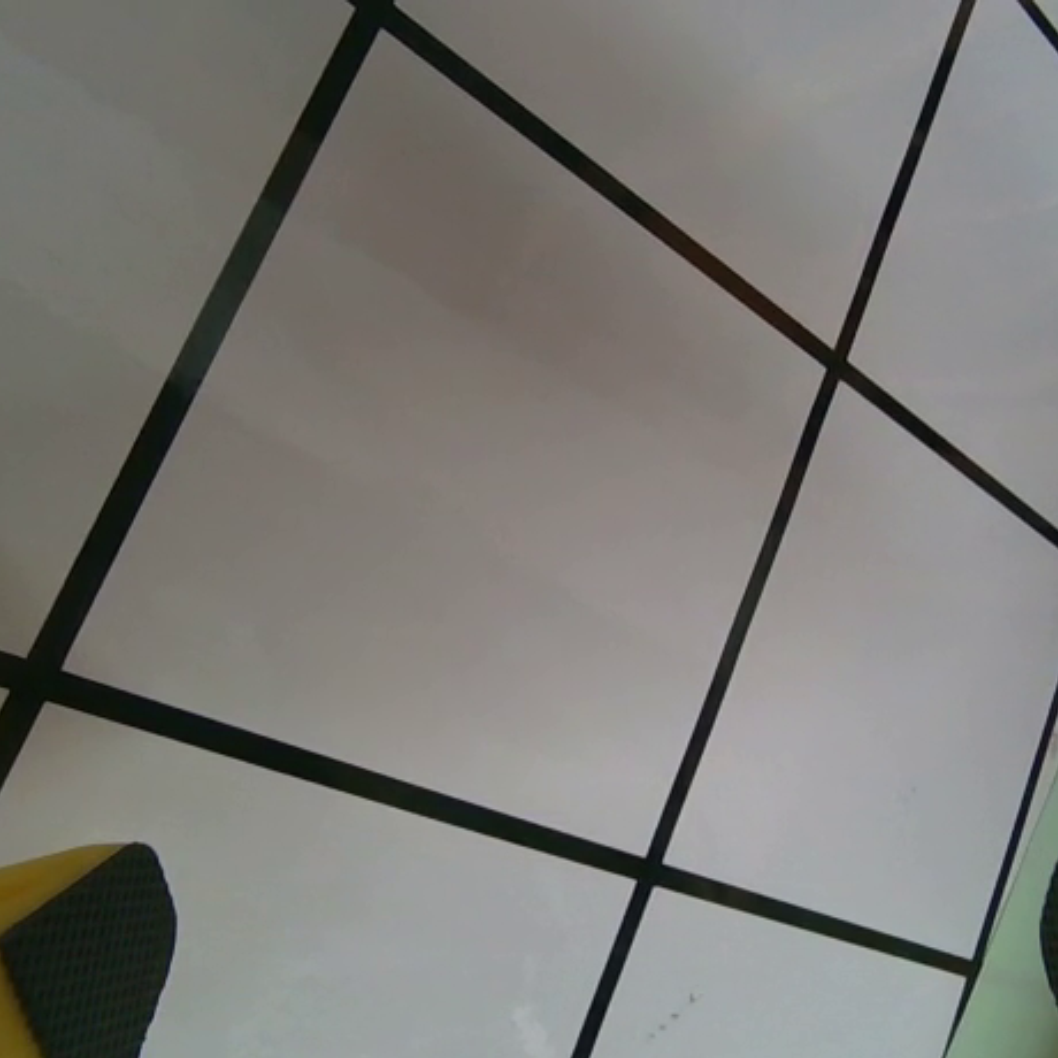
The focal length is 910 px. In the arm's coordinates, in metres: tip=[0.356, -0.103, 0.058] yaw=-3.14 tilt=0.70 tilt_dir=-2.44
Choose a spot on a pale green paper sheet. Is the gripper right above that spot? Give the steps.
Pale green paper sheet: at (1008, 1056)
Going straight down, the gripper lands at: (425, 778)
Offset right in the image ~ 0.145 m
Offset up in the image ~ -0.089 m
Image right, in the arm's axes = (cos(yaw), sin(yaw)) = (cos(-3.14), sin(-3.14)) = (-1.000, -0.002)
Image up, in the arm's axes = (-sin(yaw), cos(yaw)) = (0.002, -1.000)
Move = offset right * image right + offset up * image up = 0.145 * (-1.000, -0.002) + (-0.089) * (0.002, -1.000) = (-0.145, 0.089) m
New position = tip + move = (0.356, -0.103) + (-0.145, 0.089) = (0.211, -0.014) m
Distance to move = sqrt((-0.145)**2 + 0.089**2) = 0.170 m
Lined up (within 0.02 m)? 0.170 >= 0.02, so no
